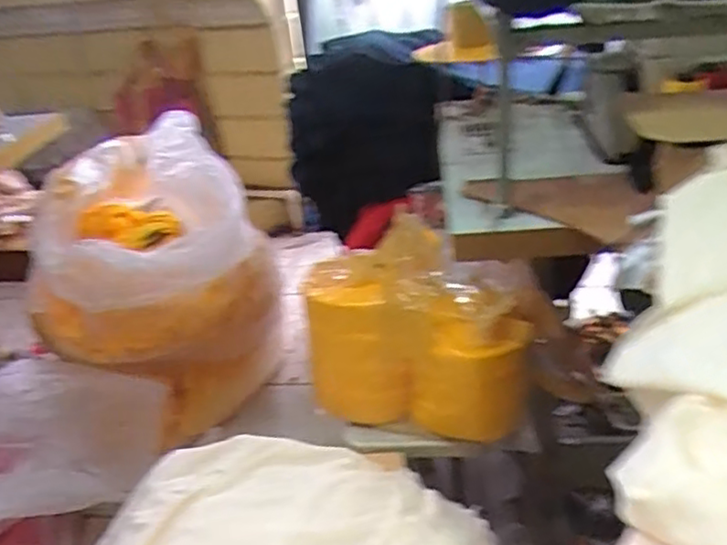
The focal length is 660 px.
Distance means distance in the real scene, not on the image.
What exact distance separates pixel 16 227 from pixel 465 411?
1.312 meters

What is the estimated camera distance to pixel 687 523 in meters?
0.320

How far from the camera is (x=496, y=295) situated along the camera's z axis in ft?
2.601

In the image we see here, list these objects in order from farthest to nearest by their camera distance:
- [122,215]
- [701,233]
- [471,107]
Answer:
[122,215]
[471,107]
[701,233]

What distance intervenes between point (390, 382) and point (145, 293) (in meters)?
0.569

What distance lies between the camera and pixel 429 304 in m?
0.815

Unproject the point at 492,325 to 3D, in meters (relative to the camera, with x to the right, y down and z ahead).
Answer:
(0.153, 0.063, 0.782)

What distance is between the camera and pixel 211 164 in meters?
1.282

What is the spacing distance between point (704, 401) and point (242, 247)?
0.875 metres

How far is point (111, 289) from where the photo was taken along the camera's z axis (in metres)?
1.201

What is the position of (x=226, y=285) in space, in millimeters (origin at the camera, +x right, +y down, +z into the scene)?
(-289, 28, 1394)

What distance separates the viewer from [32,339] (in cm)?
210.1

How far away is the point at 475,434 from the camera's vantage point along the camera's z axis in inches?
33.08

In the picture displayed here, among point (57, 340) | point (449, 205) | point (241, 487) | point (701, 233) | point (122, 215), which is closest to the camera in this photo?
point (701, 233)

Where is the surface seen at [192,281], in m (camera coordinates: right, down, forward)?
(-0.308, 0.016, 1.190)

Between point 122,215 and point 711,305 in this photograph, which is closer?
point 711,305

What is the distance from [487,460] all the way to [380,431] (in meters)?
0.334

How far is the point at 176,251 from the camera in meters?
1.174

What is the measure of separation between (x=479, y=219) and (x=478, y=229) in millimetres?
17

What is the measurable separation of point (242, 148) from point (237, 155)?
82 millimetres

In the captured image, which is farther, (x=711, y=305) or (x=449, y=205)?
(x=449, y=205)

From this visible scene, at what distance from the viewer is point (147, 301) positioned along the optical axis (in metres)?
1.223

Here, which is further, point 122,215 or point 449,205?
point 122,215
